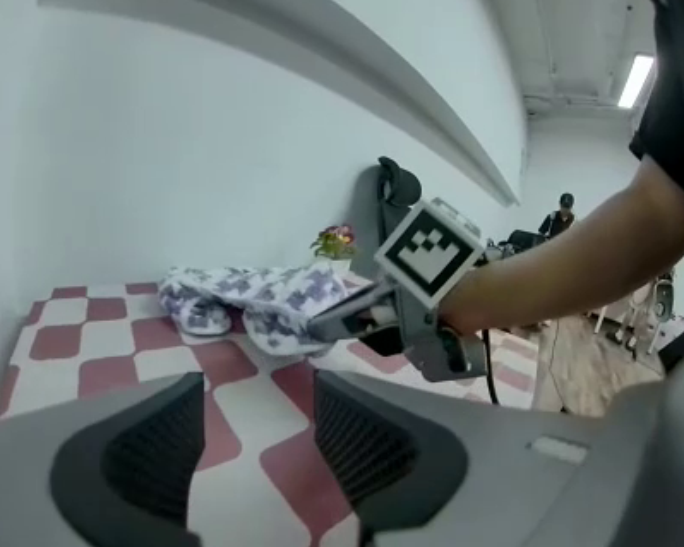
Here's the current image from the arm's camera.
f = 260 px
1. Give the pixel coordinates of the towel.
246,297
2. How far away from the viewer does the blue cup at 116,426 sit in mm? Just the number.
Not in this picture
